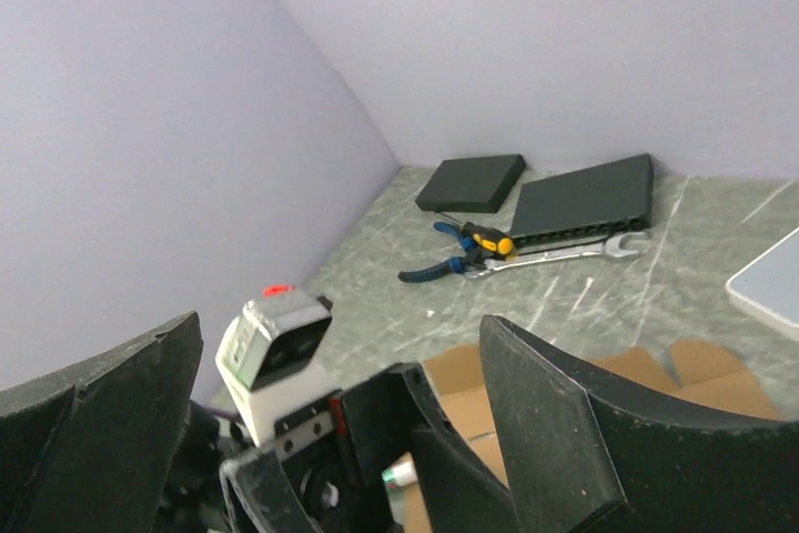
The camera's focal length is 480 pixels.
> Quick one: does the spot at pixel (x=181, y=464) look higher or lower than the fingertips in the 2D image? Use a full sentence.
The spot at pixel (x=181, y=464) is lower in the 2D image.
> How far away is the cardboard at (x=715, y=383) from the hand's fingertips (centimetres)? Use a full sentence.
The cardboard at (x=715, y=383) sits 39.2 centimetres from the gripper's fingertips.
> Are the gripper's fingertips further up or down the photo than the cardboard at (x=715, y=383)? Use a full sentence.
In the photo, the gripper's fingertips appear further up.
